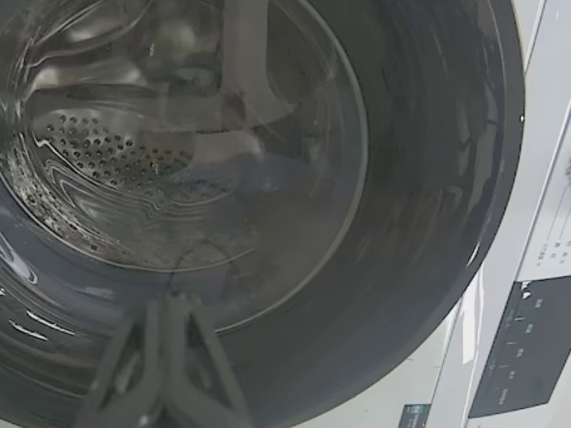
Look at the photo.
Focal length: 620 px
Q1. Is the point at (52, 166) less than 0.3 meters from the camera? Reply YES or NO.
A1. NO.

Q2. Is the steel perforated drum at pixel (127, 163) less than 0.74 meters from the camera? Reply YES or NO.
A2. YES.

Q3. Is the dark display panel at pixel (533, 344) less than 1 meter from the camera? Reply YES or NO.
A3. YES.

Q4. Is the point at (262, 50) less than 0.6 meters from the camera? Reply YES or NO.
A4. YES.

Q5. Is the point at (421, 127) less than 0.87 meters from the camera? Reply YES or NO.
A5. YES.

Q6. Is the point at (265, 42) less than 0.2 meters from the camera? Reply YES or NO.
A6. NO.

